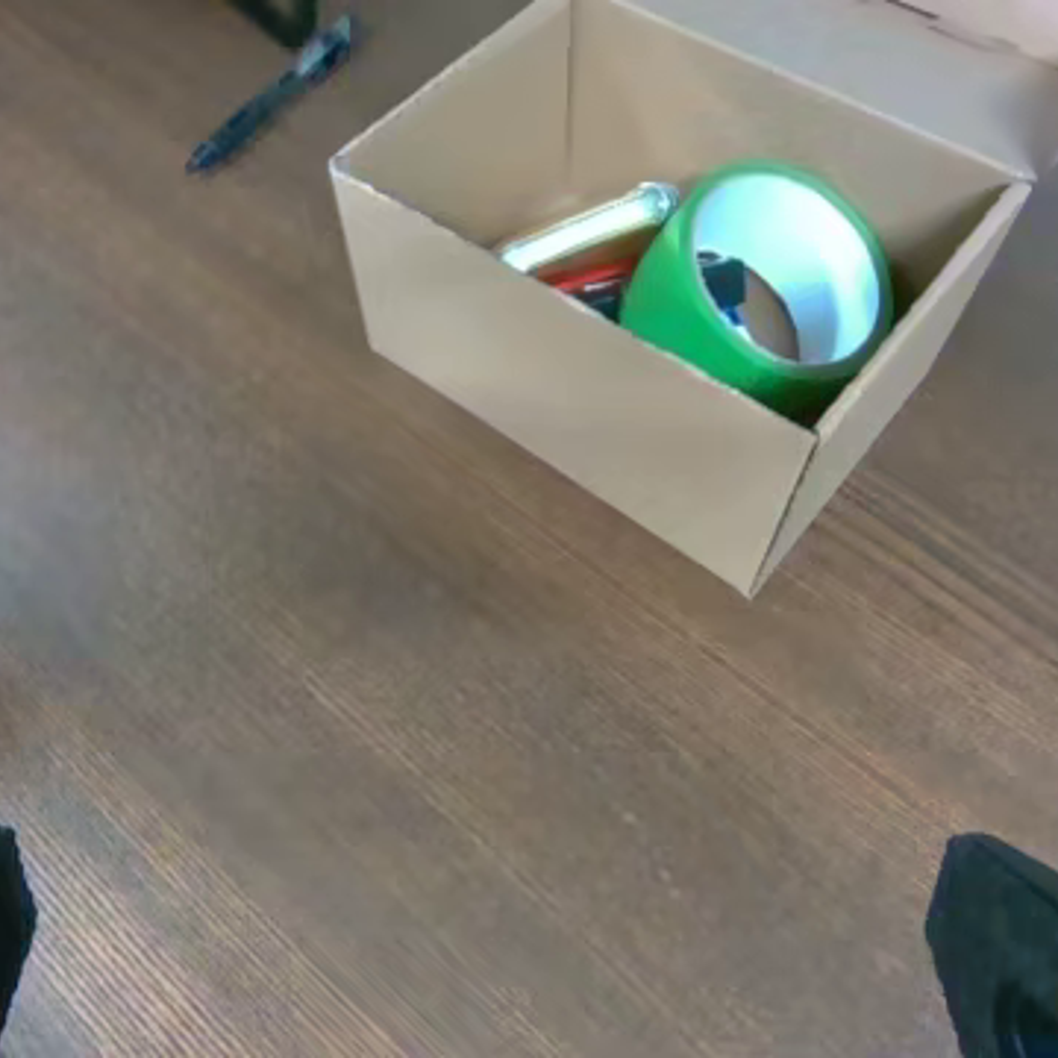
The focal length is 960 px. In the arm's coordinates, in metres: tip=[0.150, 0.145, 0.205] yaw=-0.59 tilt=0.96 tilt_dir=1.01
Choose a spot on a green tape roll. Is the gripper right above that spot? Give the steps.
Green tape roll: pixel (762, 216)
Where the gripper would land: (513, 1013)
Offset right in the picture: about 0.098 m
Offset up in the picture: about 0.272 m
Picture right, in the arm's axes = (cos(yaw), sin(yaw)) = (cos(-0.59), sin(-0.59)) = (0.831, -0.556)
Picture up, in the arm's axes = (-sin(yaw), cos(yaw)) = (0.556, 0.831)
Move = offset right * picture right + offset up * picture up = 0.098 * (0.831, -0.556) + 0.272 * (0.556, 0.831) = (0.233, 0.172) m
Goal = tip + move = (0.150, 0.145) + (0.233, 0.172) = (0.383, 0.317) m
Length of the move = sqrt(0.233^2 + 0.172^2) = 0.290 m
Lined up (within 0.02 m)? 0.290 >= 0.02, so no
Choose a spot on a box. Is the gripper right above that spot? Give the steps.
Box: pixel (924, 101)
Where the gripper would land: (513, 1013)
Offset right in the picture: about 0.150 m
Offset up in the picture: about 0.285 m
Picture right, in the arm's axes = (cos(yaw), sin(yaw)) = (cos(-0.59), sin(-0.59)) = (0.831, -0.556)
Picture up, in the arm's axes = (-sin(yaw), cos(yaw)) = (0.556, 0.831)
Move = offset right * picture right + offset up * picture up = 0.150 * (0.831, -0.556) + 0.285 * (0.556, 0.831) = (0.283, 0.153) m
Goal = tip + move = (0.150, 0.145) + (0.283, 0.153) = (0.433, 0.298) m
Length of the move = sqrt(0.283^2 + 0.153^2) = 0.322 m
Lined up (within 0.02 m)? 0.322 >= 0.02, so no
